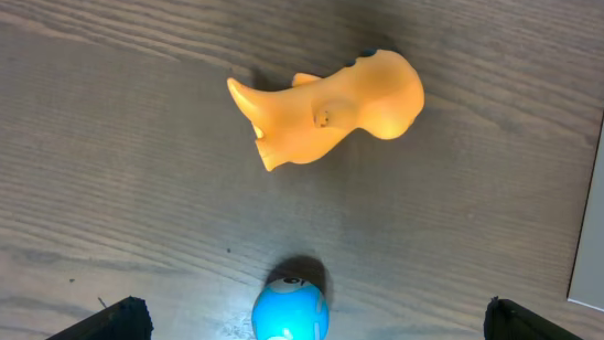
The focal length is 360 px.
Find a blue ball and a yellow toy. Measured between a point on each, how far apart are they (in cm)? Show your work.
Blue ball: at (290, 311), depth ≈ 25.2 cm
Yellow toy: at (368, 97), depth ≈ 26.2 cm
Offset across the image ≈ 16.3 cm
Depth offset = 26.2 − 25.2 = 1.0 cm
Distance = √(offset across the image² + depth offset²) = √(16.3² + 1.0²) = 16.3 cm
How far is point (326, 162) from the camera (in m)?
0.317
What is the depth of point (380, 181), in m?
0.317
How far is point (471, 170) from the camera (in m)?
0.319
